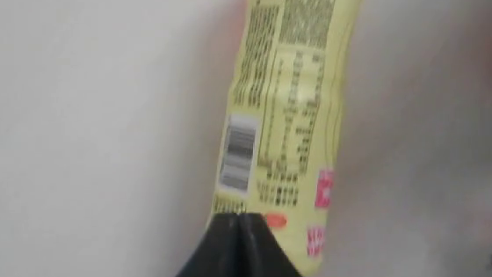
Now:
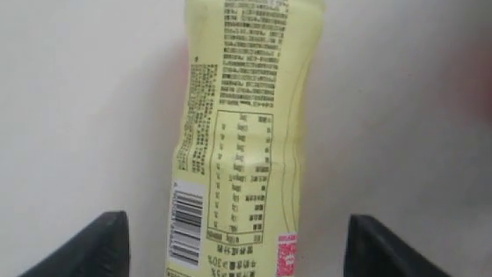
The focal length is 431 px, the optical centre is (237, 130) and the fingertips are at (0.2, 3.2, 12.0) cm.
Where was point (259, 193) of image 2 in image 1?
[307, 127]
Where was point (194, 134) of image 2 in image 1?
[252, 70]
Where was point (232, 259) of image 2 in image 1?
[279, 186]
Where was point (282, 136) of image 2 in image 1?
[330, 76]
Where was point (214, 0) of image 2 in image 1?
out of view
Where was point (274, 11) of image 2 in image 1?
out of view
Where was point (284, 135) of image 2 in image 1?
[332, 76]
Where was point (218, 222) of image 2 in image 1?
[269, 151]
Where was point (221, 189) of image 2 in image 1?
[275, 121]
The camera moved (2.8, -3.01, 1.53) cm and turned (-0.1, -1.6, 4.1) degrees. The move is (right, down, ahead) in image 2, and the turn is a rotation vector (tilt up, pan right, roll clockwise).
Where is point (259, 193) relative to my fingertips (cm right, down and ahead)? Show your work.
Match in image 1: (307, 127)
Lens distortion: small
Corrected for the turn = (307, 127) rotated by (0.1, 1.6, -4.1) degrees = (319, 121)
Parallax in y = 121 - 193 = -72 px
Pixels from centre = 121 - 130 = -9 px
Depth = (focal length × move down - pixels from centre × move ahead) / parallax = (431 × (-3.01) - (-9) × 1.53) / (-72) = (-1297.31 - (-13.77)) / (-72) = -1283.54 / (-72) = 17.8 cm
Right of the camera = (x - centre x) × depth / focal length = (259 - 237) × 17.8 / 431 = 0.9 cm
Down from the camera = (y - centre y) × depth / focal length = (193 - 130) × 17.8 / 431 = 2.6 cm
Offset = (right, down, depth) - fingertips = (0.9, 2.6, 17.8) - (0.2, 3.2, 12.0) = (0.7, -0.6, 5.8) cm
Is that point where the fingertips would close? no
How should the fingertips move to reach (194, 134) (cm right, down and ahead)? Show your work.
Match in image 1: (252, 70)
Lens distortion: small
Corrected for the turn = (252, 70) rotated by (0.1, 1.6, -4.1) degrees = (260, 68)
Parallax in x = 260 - 194 = 66 px
Pixels from centre = 260 - 237 = 23 px
Depth = (focal length × move right - pixels from centre × move ahead) / parallax = (431 × 2.8 - 23 × 1.53) / 66 = (1206.8 - 35.19) / 66 = 1171.61 / 66 = 17.8 cm
Right of the camera = (x - centre x) × depth / focal length = (194 - 237) × 17.8 / 431 = -1.8 cm
Down from the camera = (y - centre y) × depth / focal length = (134 - 130) × 17.8 / 431 = 0.2 cm
Offset = (right, down, depth) - fingertips = (-1.8, 0.2, 17.8) - (0.2, 3.2, 12.0) = (-2.0, -3.0, 5.8) cm
Is that point where the fingertips would close? no
